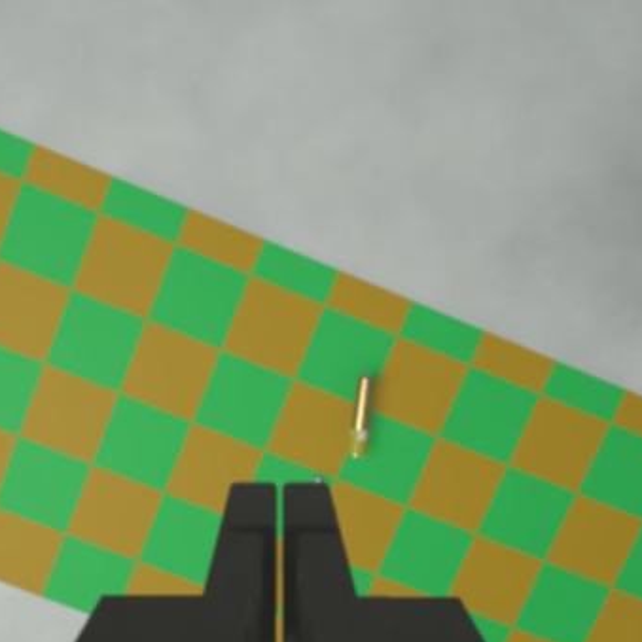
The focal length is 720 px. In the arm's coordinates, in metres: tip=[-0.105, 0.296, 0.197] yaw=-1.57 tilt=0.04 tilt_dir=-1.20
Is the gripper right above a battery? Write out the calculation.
Battery: pixel (362, 415)
Going straight down, the gripper lands at: (264, 391)
Offset right in the image ~ 0.054 m
Offset up in the image ~ -0.013 m
Image right, in the arm's axes = (cos(yaw), sin(yaw)) = (cos(-1.57), sin(-1.57)) = (0.001, -1.000)
Image up, in the arm's axes = (-sin(yaw), cos(yaw)) = (1.000, 0.001)
Move = offset right * image right + offset up * image up = 0.054 * (0.001, -1.000) + (-0.013) * (1.000, 0.001) = (-0.013, -0.054) m
Target = tip + move = (-0.105, 0.296) + (-0.013, -0.054) = (-0.118, 0.242) m
Distance to move = sqrt((-0.013)**2 + (-0.054)**2) = 0.056 m
Lined up (within 0.02 m)? 0.056 >= 0.02, so no
